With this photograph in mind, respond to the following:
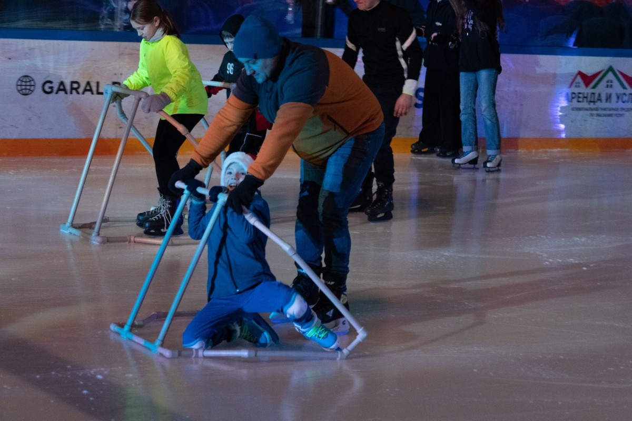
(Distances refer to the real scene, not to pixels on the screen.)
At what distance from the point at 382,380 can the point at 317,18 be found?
13.2 meters

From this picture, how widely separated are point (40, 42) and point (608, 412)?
36.4 feet

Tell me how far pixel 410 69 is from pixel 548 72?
29.7ft

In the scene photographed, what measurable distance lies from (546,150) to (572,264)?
10256 mm

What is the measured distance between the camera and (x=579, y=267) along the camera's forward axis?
944 cm

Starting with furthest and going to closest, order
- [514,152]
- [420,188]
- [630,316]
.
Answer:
1. [514,152]
2. [420,188]
3. [630,316]

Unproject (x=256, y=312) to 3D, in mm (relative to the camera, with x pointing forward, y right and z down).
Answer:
(6365, -229, 396)

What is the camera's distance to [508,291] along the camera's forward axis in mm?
8346

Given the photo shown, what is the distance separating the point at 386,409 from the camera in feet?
17.8

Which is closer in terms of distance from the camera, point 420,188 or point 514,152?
point 420,188

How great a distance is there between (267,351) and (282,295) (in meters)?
0.41

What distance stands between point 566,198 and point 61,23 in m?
5.70

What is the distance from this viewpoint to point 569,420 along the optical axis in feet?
17.6

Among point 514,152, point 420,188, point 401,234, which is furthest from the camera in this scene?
point 514,152

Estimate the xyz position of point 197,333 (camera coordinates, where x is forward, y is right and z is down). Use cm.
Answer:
(620, -45, 46)

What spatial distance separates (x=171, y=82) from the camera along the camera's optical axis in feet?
31.9

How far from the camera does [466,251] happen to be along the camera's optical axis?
9.96m

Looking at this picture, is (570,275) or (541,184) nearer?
(570,275)

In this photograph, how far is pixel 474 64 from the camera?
630 inches

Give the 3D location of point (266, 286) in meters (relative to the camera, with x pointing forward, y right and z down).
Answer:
(6.04, -0.18, 0.28)

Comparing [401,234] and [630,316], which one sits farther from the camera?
[401,234]

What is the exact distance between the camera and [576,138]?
20.0 metres

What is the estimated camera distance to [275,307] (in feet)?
19.7
